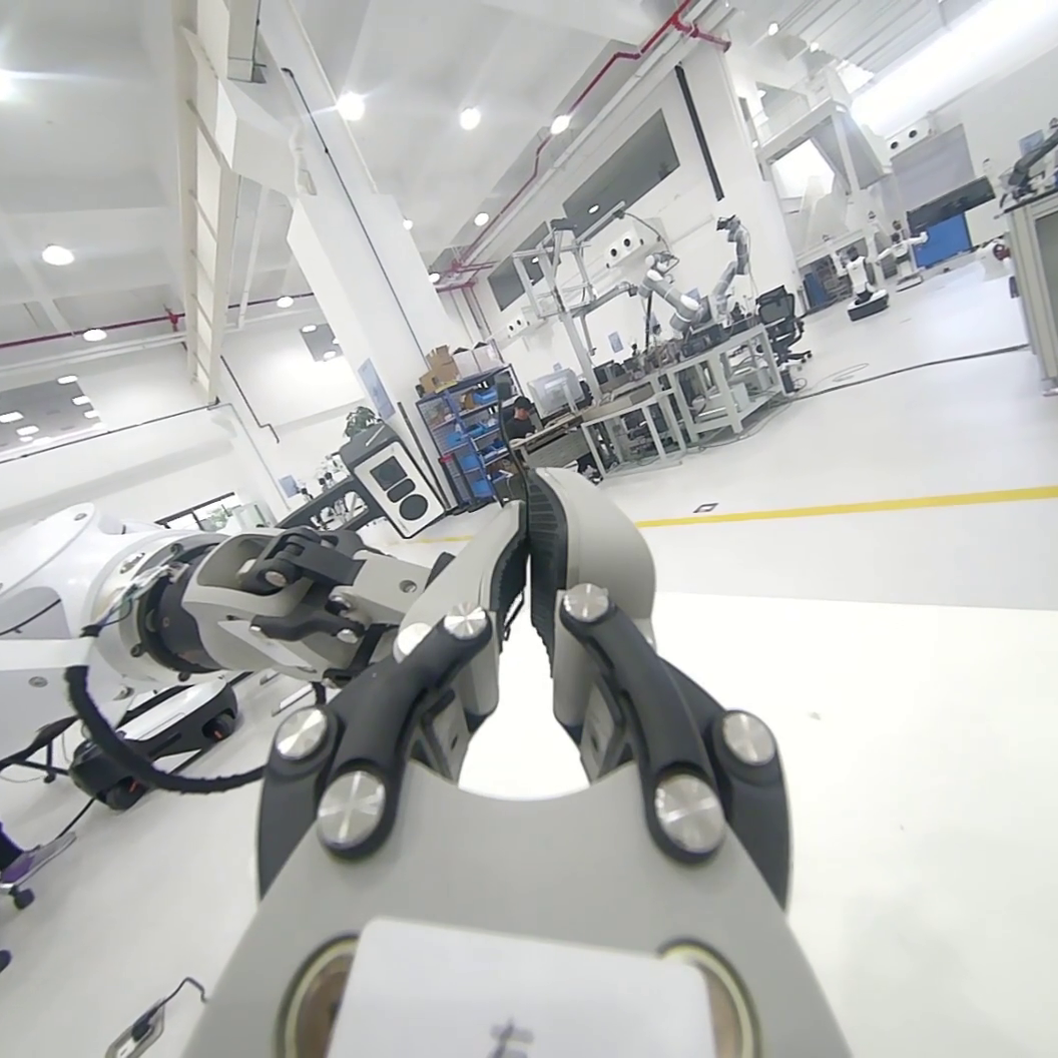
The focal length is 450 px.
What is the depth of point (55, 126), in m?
4.144
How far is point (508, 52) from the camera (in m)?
5.207
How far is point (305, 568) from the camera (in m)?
0.167
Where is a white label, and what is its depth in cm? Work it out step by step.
Location: (424, 990)
Edges: (347, 988), (705, 988)
Size in the image = 705 - 347 = 358 px
Actual size ≈ 3.6 cm
Distance from the camera = focal length * actual size / size in the image = 450 * 3.6 / 358 = 4.5 cm
